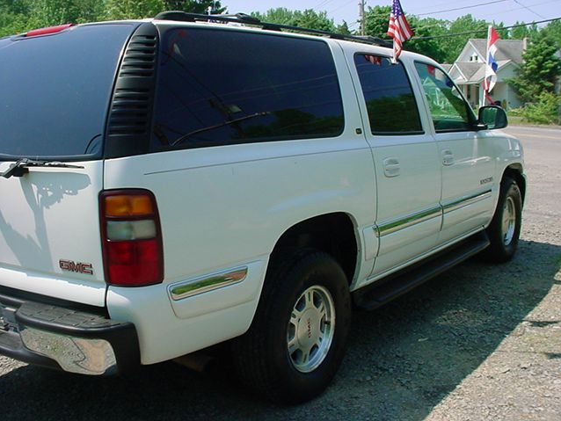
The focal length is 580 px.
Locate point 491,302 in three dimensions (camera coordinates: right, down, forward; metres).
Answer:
(1.80, 0.79, 4.96)

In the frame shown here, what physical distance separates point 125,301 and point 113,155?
615 millimetres

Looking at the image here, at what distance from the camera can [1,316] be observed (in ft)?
9.35

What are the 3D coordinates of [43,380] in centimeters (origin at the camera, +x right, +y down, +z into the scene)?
(-148, 106, 363)

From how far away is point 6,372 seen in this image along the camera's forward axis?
12.3 ft

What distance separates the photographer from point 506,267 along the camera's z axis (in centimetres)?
599

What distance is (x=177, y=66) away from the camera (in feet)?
8.78

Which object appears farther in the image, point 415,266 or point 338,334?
point 415,266

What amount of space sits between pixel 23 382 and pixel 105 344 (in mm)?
1564

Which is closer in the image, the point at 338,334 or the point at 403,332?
the point at 338,334

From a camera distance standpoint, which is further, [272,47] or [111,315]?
[272,47]

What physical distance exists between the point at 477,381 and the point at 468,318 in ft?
3.55

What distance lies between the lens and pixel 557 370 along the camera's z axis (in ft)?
12.2

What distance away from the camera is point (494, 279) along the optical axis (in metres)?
5.61

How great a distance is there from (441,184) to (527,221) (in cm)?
444

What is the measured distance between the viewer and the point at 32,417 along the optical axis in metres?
3.18

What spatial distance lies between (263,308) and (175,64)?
4.21 feet

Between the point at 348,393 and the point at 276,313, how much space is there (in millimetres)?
824

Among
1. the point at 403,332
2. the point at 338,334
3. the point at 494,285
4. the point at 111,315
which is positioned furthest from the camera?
the point at 494,285

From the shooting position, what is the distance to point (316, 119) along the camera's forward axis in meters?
3.42

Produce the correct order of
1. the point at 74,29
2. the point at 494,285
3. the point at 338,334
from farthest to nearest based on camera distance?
the point at 494,285, the point at 338,334, the point at 74,29

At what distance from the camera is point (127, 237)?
2440 millimetres

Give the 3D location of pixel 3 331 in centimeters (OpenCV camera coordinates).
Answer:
(-135, 59, 281)
